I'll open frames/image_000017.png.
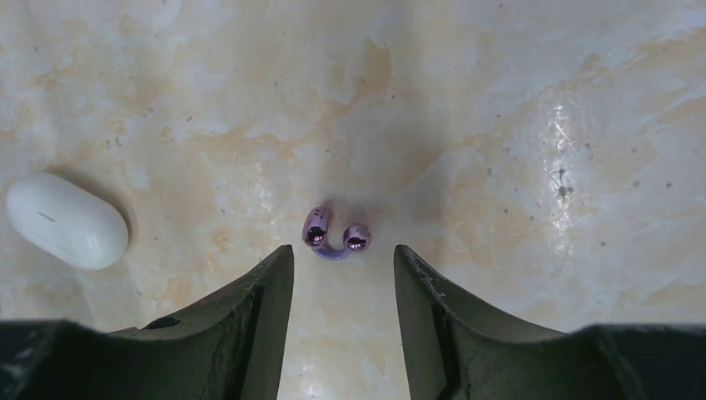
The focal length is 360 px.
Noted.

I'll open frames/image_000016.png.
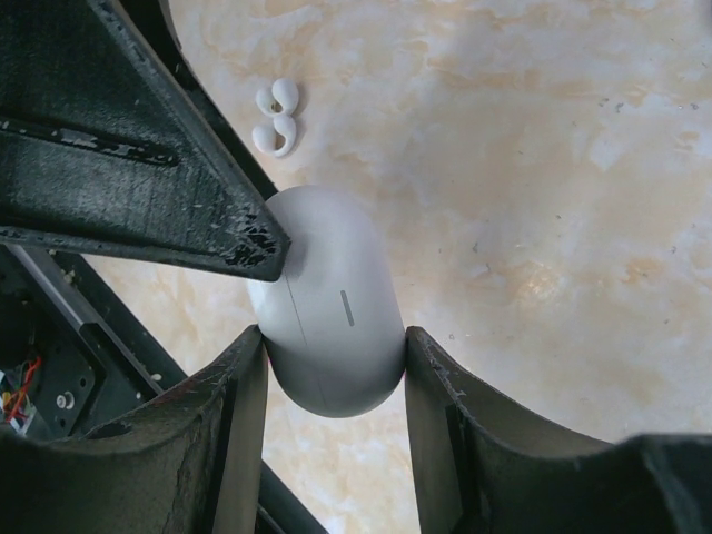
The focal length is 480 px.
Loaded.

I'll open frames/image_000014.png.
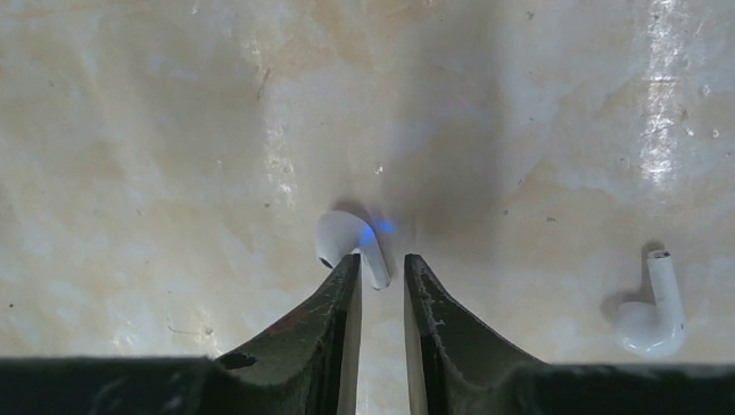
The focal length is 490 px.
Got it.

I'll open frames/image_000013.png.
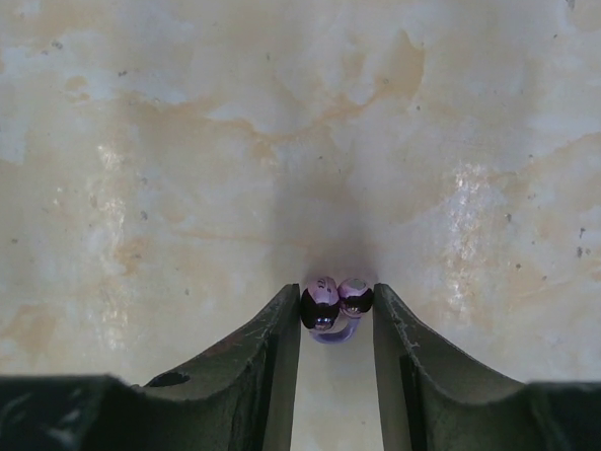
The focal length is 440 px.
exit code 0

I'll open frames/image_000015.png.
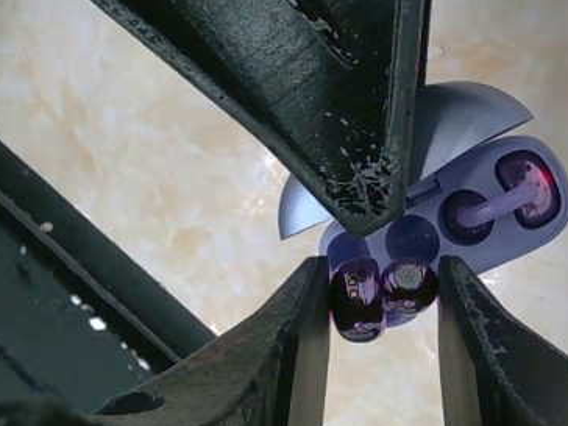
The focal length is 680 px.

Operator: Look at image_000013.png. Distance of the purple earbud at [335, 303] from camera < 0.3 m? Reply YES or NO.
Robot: YES
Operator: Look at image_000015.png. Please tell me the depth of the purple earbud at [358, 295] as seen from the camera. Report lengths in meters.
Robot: The camera is separated from the purple earbud at [358, 295] by 0.146 m.
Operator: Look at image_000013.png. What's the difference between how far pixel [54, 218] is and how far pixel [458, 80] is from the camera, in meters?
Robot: The offset in depth of pixel [54, 218] relative to pixel [458, 80] is 0.023 m.
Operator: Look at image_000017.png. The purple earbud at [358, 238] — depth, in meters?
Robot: Seen from the camera, the purple earbud at [358, 238] lies at a depth of 0.155 m.
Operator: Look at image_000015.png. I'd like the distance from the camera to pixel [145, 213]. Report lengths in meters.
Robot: The depth of pixel [145, 213] is 0.356 m.
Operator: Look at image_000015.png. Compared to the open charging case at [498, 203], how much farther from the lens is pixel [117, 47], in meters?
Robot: Measured from the camera, pixel [117, 47] sits behind the open charging case at [498, 203] by 0.207 m.
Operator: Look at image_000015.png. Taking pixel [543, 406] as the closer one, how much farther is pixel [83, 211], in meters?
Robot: From the camera, pixel [83, 211] is more distant than pixel [543, 406] by 0.309 m.
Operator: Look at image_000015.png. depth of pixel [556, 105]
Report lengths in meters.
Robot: Relative to the camera, pixel [556, 105] sits at a depth of 0.243 m.
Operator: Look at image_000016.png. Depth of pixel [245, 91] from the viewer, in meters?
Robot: The camera depth at pixel [245, 91] is 0.313 m.
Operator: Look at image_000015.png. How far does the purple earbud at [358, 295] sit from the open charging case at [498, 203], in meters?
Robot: The 3D distance between the open charging case at [498, 203] and the purple earbud at [358, 295] comes to 0.037 m.
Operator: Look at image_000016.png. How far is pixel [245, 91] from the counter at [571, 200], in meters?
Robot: The vector from pixel [245, 91] to the counter at [571, 200] has a length of 0.211 m.
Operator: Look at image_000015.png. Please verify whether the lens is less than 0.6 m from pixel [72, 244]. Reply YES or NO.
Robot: YES
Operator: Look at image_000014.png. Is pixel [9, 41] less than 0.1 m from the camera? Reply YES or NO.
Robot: NO
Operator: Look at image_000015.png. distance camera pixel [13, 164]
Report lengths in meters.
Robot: The camera's distance to pixel [13, 164] comes out to 0.407 m.
